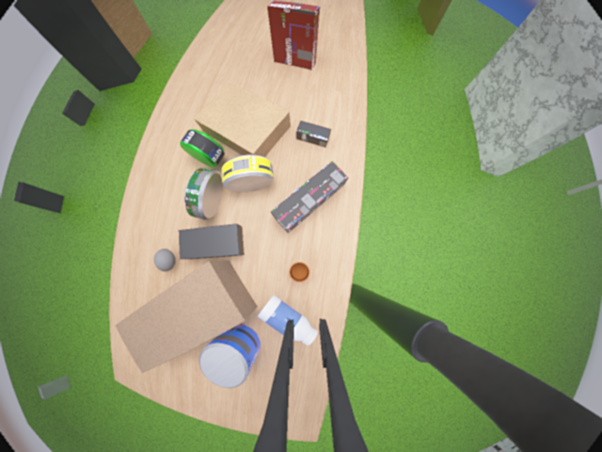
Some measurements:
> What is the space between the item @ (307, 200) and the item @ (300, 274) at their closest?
5.0 centimeters.
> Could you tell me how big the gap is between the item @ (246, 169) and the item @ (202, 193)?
0.7 centimeters.
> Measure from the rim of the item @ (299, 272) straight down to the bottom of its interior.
3.5 centimeters.
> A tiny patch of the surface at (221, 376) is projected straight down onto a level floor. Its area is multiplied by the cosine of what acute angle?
0°.
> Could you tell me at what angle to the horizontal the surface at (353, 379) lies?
0°.
